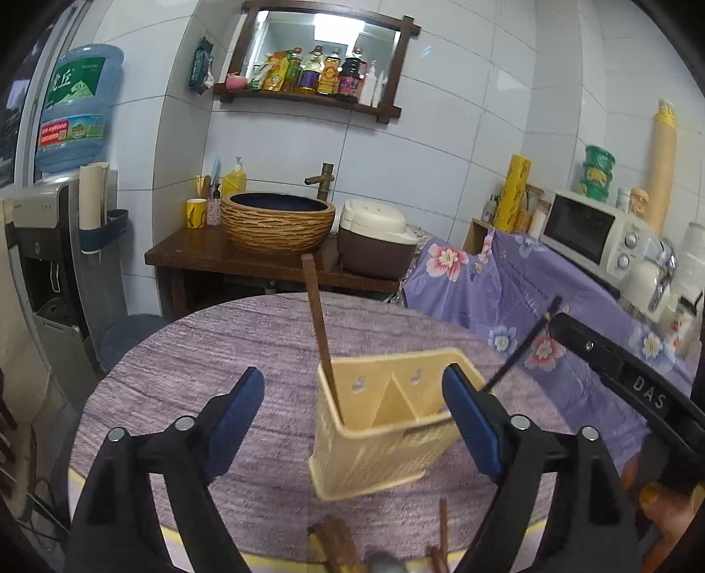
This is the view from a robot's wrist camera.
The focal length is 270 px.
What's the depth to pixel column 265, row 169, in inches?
39.4 in

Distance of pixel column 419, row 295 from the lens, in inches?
31.6 in

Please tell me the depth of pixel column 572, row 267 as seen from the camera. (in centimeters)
68.2 cm

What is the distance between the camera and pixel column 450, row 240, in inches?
50.6 in

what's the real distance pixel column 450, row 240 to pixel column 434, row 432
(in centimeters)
123.5 cm

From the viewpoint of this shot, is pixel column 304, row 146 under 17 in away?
No

